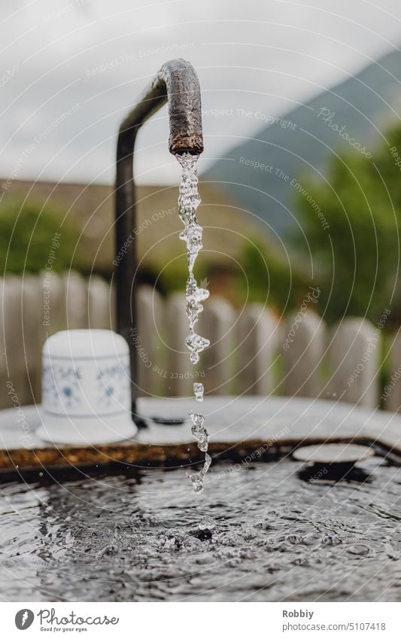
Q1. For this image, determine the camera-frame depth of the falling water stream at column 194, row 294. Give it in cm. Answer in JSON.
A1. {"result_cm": 80.9}

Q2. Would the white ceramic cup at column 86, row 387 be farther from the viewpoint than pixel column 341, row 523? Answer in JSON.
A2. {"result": true}

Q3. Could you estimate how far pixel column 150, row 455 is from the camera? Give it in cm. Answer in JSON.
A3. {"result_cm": 83.4}

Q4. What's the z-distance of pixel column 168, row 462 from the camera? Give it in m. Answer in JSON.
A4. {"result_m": 0.832}

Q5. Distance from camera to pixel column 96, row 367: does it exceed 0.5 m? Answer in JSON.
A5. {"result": true}

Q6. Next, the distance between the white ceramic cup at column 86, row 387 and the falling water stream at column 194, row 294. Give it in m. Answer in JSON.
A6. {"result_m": 0.124}

